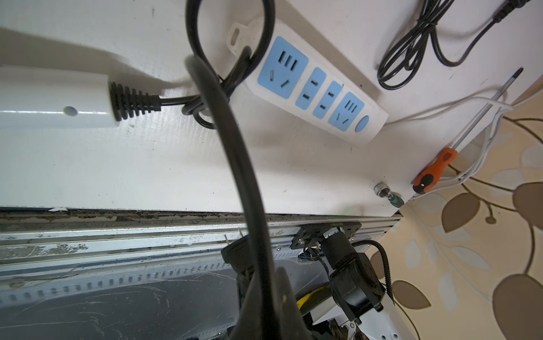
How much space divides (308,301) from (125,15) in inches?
33.92

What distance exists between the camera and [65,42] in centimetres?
11.7

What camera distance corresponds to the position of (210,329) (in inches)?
22.72

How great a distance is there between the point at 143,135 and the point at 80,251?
166 mm

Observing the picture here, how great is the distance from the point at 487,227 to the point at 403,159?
12.53 inches

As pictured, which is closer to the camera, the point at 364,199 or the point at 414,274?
the point at 364,199

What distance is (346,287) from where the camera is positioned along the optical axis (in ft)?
1.146

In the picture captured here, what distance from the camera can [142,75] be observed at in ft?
0.462

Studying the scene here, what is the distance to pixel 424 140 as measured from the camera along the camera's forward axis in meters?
0.352

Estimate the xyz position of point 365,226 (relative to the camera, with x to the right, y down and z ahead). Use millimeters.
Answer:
(264, 147, 526)

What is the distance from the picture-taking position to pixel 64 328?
294 millimetres

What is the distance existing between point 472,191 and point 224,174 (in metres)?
0.629

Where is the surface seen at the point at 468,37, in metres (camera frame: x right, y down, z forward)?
(0.247, -0.155, 0.236)

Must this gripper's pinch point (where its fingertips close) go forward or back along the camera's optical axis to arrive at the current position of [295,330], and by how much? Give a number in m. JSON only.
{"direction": "back", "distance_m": 0.037}

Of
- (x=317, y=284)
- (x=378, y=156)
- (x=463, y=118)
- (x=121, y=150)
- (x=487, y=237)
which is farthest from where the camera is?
(x=317, y=284)

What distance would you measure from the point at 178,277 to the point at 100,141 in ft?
0.833

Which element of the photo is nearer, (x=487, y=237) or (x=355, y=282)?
(x=355, y=282)

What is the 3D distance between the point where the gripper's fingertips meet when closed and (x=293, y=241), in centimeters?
32.5

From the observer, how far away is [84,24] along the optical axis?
0.115m

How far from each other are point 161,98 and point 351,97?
175 millimetres

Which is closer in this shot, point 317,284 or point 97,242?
point 97,242

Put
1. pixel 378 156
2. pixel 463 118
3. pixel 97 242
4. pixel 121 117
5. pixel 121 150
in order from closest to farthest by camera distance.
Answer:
1. pixel 121 117
2. pixel 121 150
3. pixel 97 242
4. pixel 378 156
5. pixel 463 118

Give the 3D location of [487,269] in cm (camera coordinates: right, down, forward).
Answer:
(52.2, 22.2, 45.2)

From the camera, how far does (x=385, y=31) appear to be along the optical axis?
7.48 inches

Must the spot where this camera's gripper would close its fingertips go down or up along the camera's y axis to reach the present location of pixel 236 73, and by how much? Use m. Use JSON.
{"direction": "up", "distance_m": 0.119}

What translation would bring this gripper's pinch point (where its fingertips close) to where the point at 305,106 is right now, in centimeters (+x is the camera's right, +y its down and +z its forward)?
(3.3, -10.6, 8.2)

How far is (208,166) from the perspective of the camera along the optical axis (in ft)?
0.702
